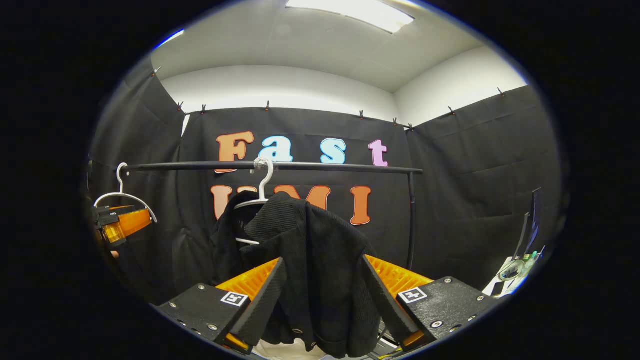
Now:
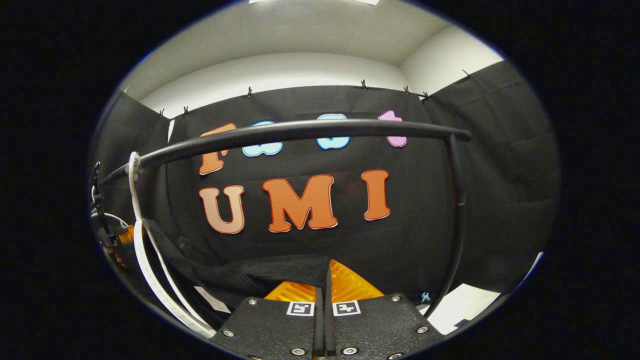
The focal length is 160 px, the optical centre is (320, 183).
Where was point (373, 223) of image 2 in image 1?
[356, 227]
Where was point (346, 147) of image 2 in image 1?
[342, 166]
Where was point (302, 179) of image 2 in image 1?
[306, 188]
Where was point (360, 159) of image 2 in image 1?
[351, 176]
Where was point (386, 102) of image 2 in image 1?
[377, 132]
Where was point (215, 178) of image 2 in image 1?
[230, 178]
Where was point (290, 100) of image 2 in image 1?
[302, 121]
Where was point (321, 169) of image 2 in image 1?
[321, 181]
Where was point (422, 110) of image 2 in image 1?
[404, 139]
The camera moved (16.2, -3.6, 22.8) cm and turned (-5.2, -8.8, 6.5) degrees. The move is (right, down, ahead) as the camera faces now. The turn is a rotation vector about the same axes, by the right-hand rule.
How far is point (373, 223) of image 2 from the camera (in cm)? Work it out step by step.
Same point in image 1: (356, 227)
Lens distortion: too large to triangulate
Depth ≈ 83.9 cm
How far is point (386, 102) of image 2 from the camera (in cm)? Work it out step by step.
Same point in image 1: (377, 132)
Lens distortion: too large to triangulate
Depth ≈ 101.6 cm
